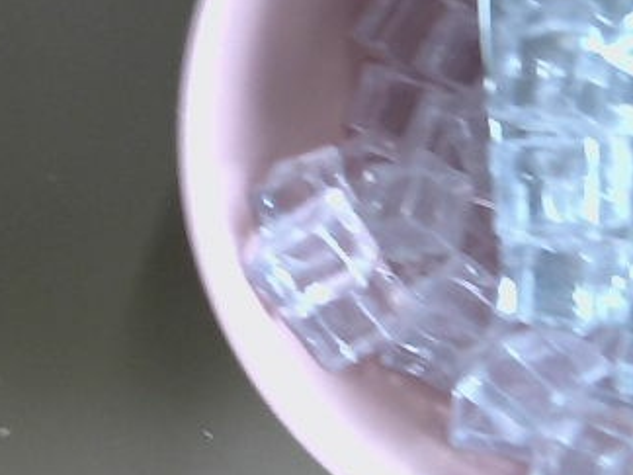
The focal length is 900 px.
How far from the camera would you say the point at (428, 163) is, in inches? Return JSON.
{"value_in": 9.0}
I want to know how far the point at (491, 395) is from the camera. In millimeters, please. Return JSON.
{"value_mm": 218}
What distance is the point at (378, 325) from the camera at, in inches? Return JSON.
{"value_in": 9.1}
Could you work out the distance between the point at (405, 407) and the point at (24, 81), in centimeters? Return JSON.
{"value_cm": 15.5}
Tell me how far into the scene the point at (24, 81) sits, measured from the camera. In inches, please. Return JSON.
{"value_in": 11.1}
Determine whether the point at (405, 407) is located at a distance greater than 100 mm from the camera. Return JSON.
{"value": true}
